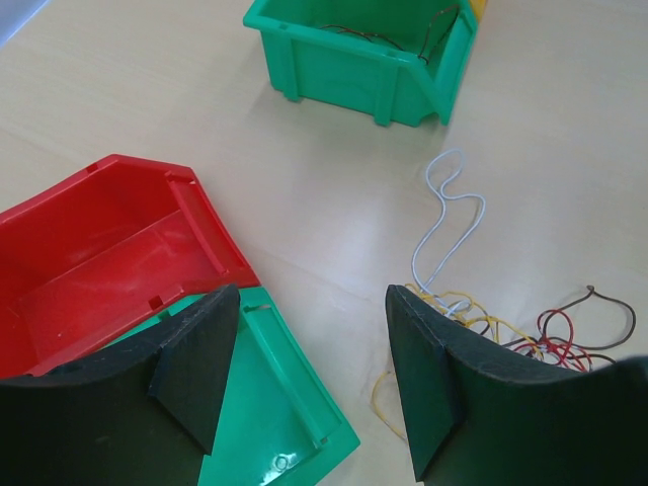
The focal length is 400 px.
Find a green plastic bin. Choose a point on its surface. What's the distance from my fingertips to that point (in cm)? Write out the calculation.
Where the fingertips would meet: at (311, 291), depth: about 14.9 cm
Green plastic bin: at (347, 70), depth: about 33.0 cm
Forward = object depth - fingertip depth = 33.0 - 14.9 = 18.1 cm
Right of the fingertips: about 2.3 cm
Down from the fingertips: about -16.5 cm
Total distance = sqrt(forward^2 + right^2 + down^2) = sqrt(18.1^2 + 2.3^2 + (-16.5)^2) = 24.6 cm
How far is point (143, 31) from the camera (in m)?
0.43
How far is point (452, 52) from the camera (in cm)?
33.8
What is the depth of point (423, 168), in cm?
34.5
